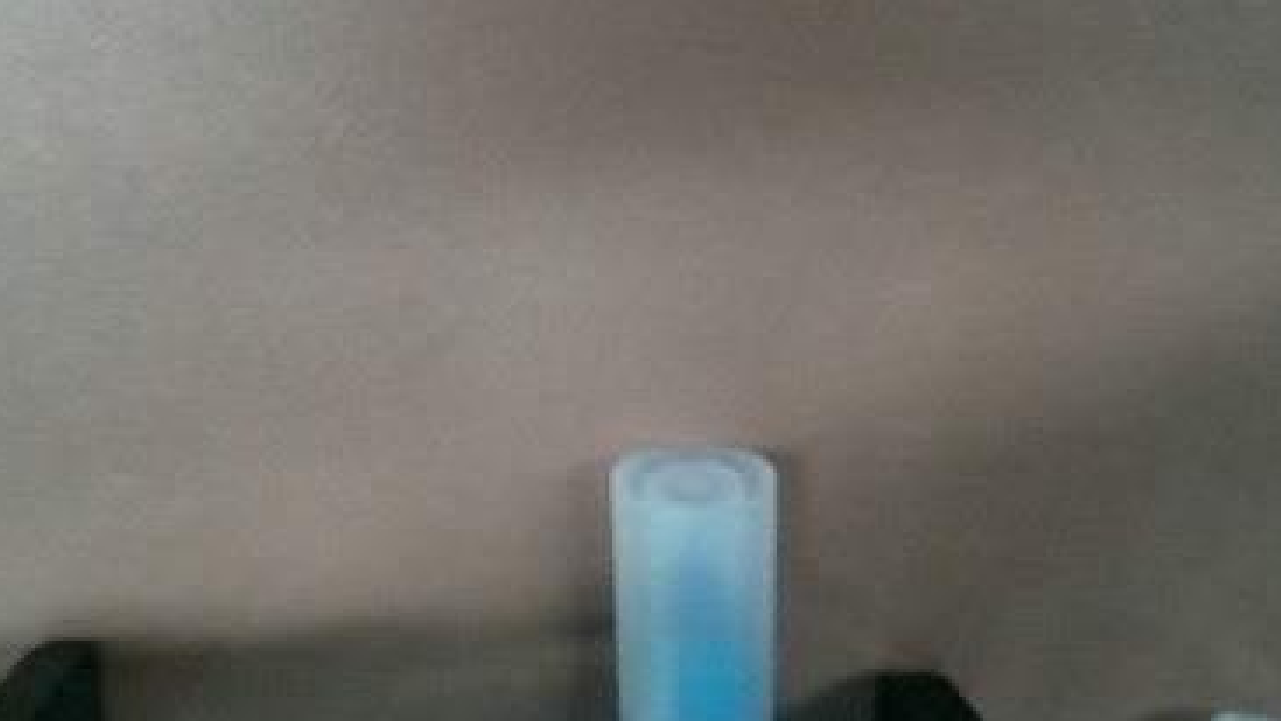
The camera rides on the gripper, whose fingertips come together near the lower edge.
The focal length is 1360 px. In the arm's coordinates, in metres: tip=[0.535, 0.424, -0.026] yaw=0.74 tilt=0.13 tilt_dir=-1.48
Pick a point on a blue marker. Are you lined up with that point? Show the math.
Blue marker: pixel (691, 509)
Going straight down, the gripper lands at: (514, 691)
Offset right in the picture ≈ 0.022 m
Offset up in the picture ≈ 0.037 m
Picture right, in the arm's axes = (cos(yaw), sin(yaw)) = (cos(0.74), sin(0.74)) = (0.738, 0.674)
Picture up, in the arm's axes = (-sin(yaw), cos(yaw)) = (-0.674, 0.738)
Move = offset right × picture right + offset up × picture up = 0.022 × (0.738, 0.674) + 0.037 × (-0.674, 0.738) = (-0.009, 0.042) m
New position = tip + move = (0.535, 0.424) + (-0.009, 0.042) = (0.526, 0.466) m
Length of the move = √((-0.009)² + 0.042²) = 0.043 m
Lined up (within 0.02 m)? 0.043 ≥ 0.02, so no
